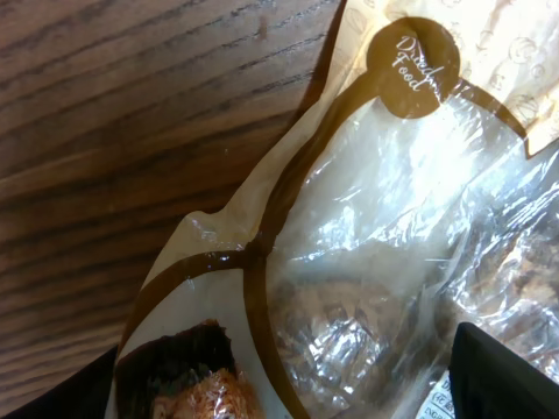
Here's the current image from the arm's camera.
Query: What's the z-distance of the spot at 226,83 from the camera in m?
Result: Approx. 0.095 metres
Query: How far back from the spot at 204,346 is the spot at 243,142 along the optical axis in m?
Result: Approx. 0.020 metres
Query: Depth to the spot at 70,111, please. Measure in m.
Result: Approx. 0.094 metres
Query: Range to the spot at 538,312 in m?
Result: Approx. 0.110 metres
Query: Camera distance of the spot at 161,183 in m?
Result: Approx. 0.100 metres
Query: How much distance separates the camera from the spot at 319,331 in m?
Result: Approx. 0.105 metres
